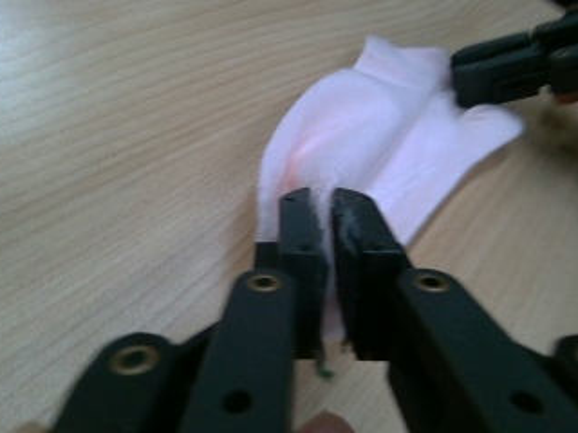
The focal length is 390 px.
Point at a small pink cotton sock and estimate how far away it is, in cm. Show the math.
Pixel: (378, 138)
Edge pixels: (304, 94), (425, 218)
Size in pixels = √((425 - 304)² + (218 - 94)²) = 173 px
Real size ≈ 6.9 cm
Depth = focal length × real size / size in pixels = 390 × 6.9 / 173 = 15.6 cm
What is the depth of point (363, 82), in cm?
16.9
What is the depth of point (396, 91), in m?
0.186
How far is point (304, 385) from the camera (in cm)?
10.7
